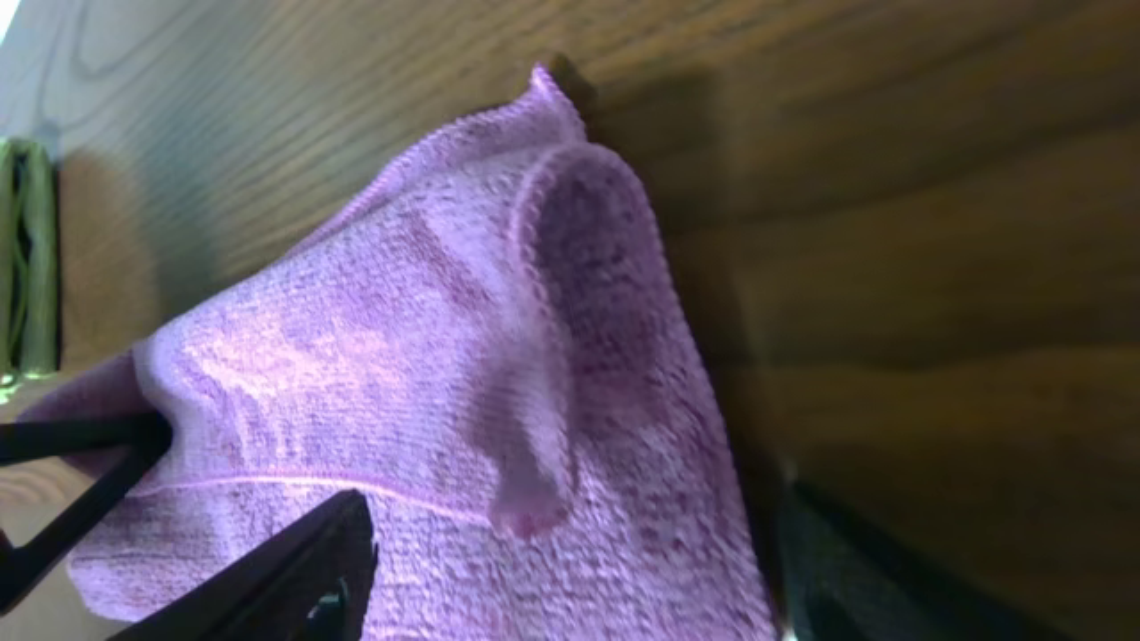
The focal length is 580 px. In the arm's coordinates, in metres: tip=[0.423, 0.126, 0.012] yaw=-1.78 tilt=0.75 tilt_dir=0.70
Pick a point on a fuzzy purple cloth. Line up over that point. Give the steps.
Fuzzy purple cloth: pixel (446, 365)
Going straight down, the gripper lands at: (604, 511)
Error right in the image ≈ -0.037 m
Error up in the image ≈ 0.024 m
Image right, in the arm's axes = (cos(yaw), sin(yaw)) = (cos(-1.78), sin(-1.78)) = (-0.208, -0.978)
Image up, in the arm's axes = (-sin(yaw), cos(yaw)) = (0.978, -0.208)
Move = error right × image right + error up × image up = -0.037 × (-0.208, -0.978) + 0.024 × (0.978, -0.208) = (0.031, 0.031) m
Target = tip + move = (0.423, 0.126) + (0.031, 0.031) = (0.454, 0.157) m
Length of the move = √(0.031² + 0.031²) = 0.044 m
Lined up before the move (within 0.02 m)? 0.044 ≥ 0.02, so no
